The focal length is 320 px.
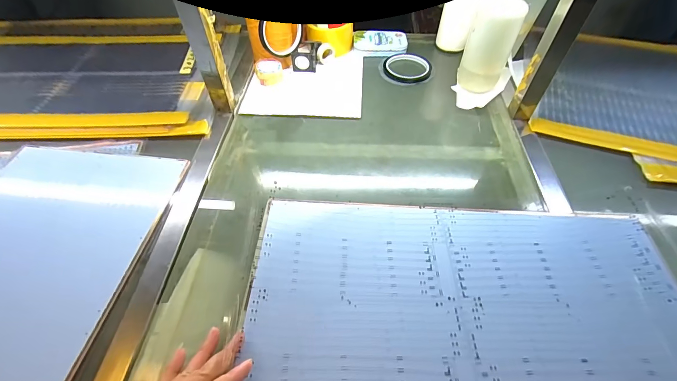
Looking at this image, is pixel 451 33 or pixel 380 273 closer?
pixel 380 273

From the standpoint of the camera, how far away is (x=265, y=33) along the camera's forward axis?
0.564m

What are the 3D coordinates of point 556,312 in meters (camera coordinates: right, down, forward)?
(0.235, 0.130, 0.345)

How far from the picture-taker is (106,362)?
12.66 inches

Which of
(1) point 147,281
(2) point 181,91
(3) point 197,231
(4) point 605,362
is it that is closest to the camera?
(4) point 605,362

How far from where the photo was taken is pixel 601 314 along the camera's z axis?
33.6cm

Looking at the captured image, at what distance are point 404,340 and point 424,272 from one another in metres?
0.081

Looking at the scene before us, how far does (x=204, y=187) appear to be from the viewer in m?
0.456

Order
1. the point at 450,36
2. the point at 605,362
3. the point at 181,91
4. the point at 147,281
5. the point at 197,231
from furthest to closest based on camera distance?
the point at 450,36, the point at 181,91, the point at 197,231, the point at 147,281, the point at 605,362

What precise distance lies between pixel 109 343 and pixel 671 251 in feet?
2.003

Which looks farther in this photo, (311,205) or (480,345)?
(311,205)

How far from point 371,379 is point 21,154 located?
0.586 meters

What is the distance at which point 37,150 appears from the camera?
19.21 inches

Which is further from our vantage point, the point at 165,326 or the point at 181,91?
the point at 181,91

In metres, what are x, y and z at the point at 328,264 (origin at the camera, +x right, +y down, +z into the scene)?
(-0.012, 0.086, 0.374)

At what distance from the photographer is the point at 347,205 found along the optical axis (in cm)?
42.0

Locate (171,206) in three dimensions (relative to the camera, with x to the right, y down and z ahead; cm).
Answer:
(-22.6, 2.2, 43.3)

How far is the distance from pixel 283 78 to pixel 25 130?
16.68 inches

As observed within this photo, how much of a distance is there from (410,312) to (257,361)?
0.533 feet

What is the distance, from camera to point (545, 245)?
38.9cm

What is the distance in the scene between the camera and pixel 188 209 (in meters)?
0.431

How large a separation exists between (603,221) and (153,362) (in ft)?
1.751

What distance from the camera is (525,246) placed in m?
0.391
